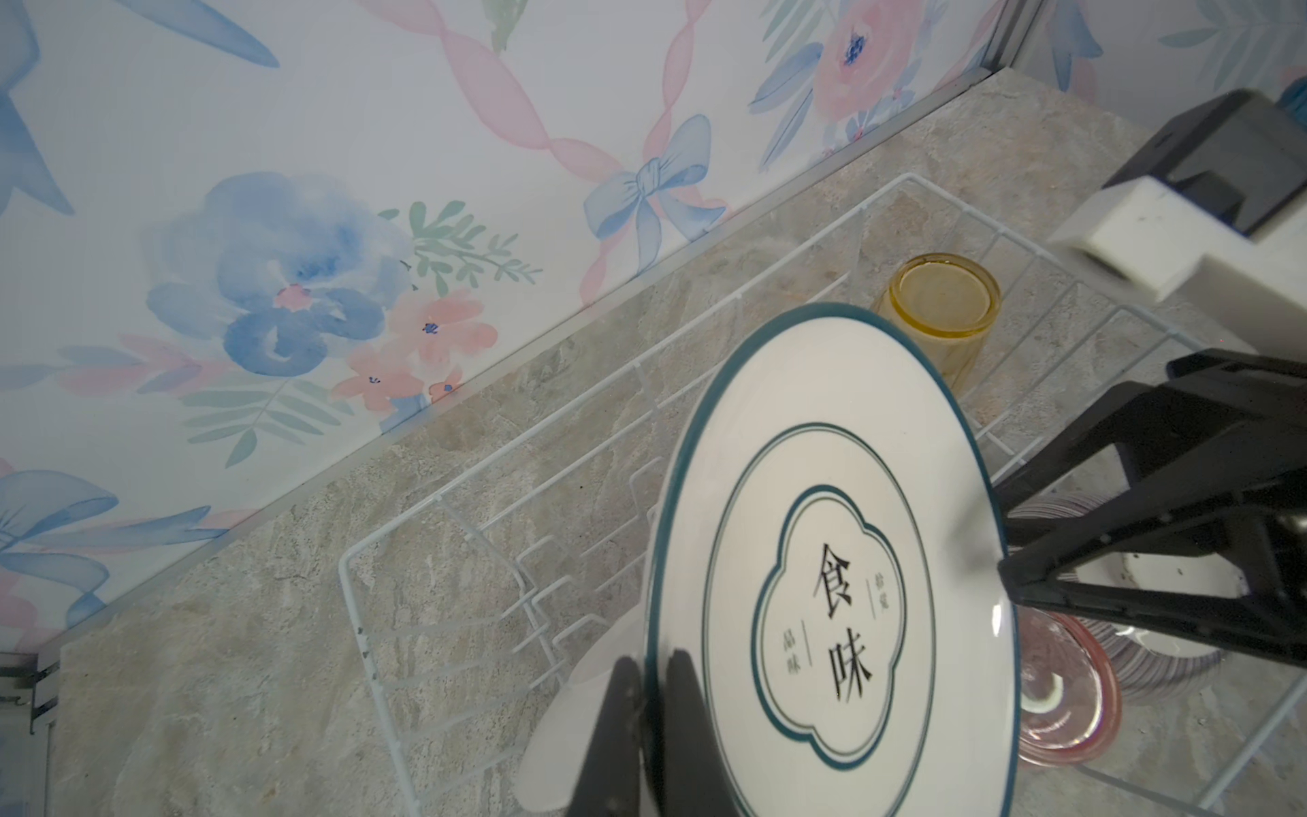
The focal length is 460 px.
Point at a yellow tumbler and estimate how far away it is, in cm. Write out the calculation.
Location: (938, 305)
Edge pixels: (903, 263), (984, 344)
Size in the image = sqrt((984 - 903)**2 + (344 - 263)**2) = 115 px
Real size ~ 6.7 cm
Distance = focal length * real size / size in the image = 460 * 6.7 / 115 = 26.8 cm
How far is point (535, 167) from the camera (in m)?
0.366
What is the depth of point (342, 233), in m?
0.321
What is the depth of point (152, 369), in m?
0.312
